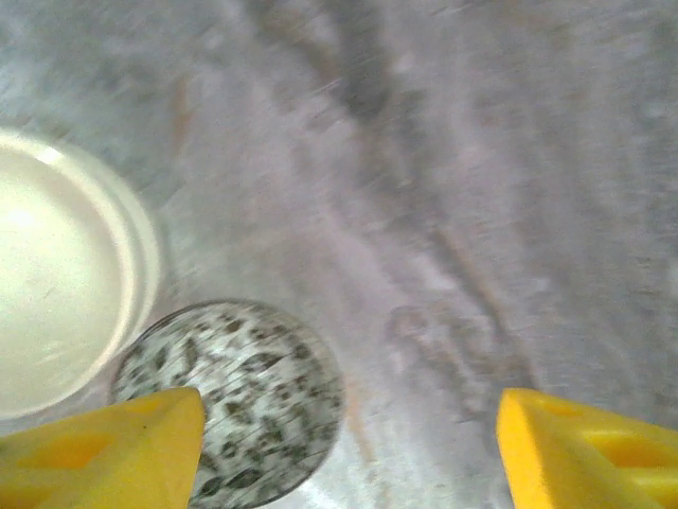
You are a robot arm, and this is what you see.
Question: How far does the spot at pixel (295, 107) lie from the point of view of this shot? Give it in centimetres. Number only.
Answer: 25.2

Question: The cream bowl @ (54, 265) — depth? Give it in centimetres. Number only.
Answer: 22.1

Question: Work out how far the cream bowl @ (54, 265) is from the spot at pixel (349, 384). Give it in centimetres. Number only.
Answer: 19.0

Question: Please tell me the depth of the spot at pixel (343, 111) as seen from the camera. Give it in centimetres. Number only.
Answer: 25.6

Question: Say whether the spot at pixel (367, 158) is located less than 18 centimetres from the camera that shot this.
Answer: nope

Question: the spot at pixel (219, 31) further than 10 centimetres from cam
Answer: yep

